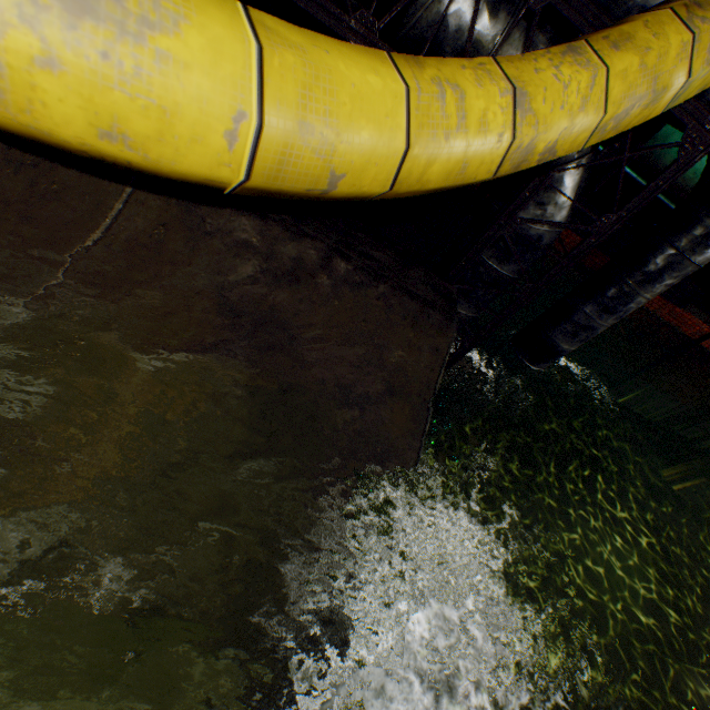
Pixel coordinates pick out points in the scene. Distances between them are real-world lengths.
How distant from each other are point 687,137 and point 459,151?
1.83 m

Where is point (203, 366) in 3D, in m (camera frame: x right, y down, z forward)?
(-0.54, 0.04, 1.27)

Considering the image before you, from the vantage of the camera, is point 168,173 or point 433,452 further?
point 433,452

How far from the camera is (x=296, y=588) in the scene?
1070 mm

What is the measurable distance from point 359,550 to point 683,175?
832 cm

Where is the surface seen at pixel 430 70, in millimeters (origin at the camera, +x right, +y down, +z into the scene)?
(236, -885, 1104)

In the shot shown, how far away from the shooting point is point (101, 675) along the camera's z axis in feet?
3.23

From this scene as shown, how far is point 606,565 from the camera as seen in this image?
9453mm

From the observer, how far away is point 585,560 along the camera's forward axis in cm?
917

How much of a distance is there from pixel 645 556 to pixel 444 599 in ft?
25.9

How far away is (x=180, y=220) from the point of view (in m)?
1.36

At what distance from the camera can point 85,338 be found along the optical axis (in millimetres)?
1145

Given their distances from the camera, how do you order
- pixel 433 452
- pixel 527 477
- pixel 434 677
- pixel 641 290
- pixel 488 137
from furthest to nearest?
pixel 527 477 → pixel 433 452 → pixel 434 677 → pixel 641 290 → pixel 488 137

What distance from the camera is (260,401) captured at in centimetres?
131

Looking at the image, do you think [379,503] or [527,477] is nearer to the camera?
[379,503]

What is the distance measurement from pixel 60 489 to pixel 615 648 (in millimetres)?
11079

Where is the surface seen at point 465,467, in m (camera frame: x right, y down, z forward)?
(2.82, 2.87, 9.05)

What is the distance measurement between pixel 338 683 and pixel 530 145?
6.70 metres

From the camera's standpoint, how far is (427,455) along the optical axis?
28.5 ft

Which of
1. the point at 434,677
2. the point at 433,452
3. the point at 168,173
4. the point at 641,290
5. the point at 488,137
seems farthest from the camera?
the point at 433,452

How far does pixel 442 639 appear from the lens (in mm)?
6000

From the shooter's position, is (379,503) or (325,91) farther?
(379,503)

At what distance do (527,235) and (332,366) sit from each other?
6.70 feet
